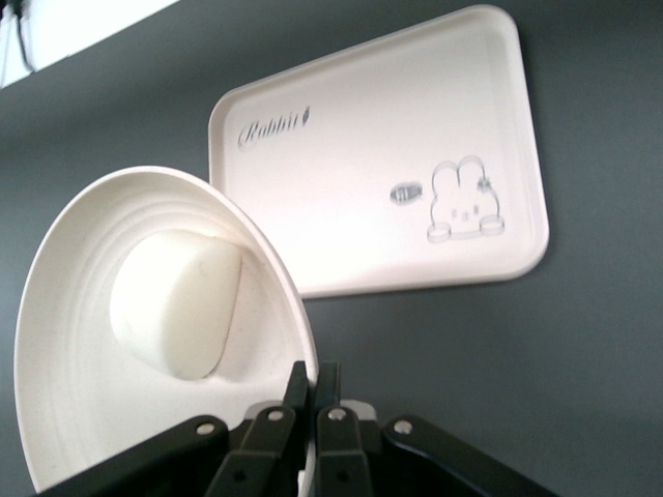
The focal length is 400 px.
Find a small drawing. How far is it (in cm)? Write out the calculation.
Location: (466, 202)
Opposite edges: (457, 163), (467, 238)
Apparent size = sqrt((467 - 457)^2 + (238 - 163)^2) = 76 px
Actual size ≈ 6.1 cm
Distance from the camera = focal length * actual size / apparent size = 400 * 6.1 / 76 = 32.1 cm
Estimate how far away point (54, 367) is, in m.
0.210
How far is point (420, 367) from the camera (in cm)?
31.8
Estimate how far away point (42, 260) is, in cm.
20.8
